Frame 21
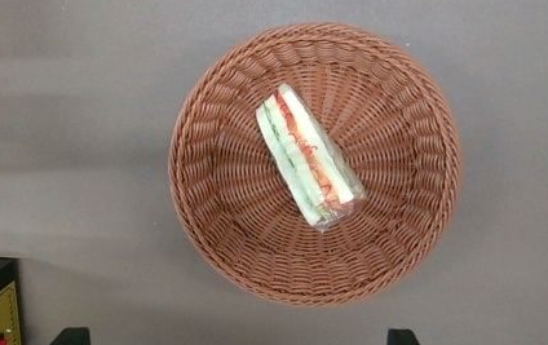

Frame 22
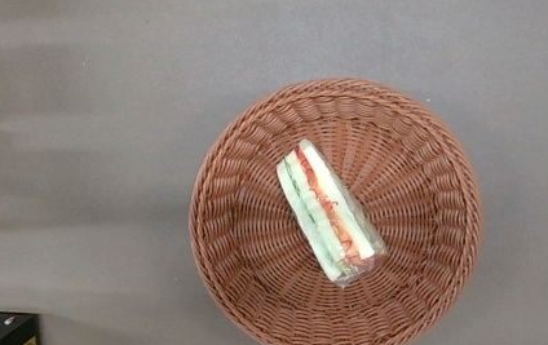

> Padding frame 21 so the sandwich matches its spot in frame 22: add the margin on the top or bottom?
Top
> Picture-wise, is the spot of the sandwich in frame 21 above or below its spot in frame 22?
Above
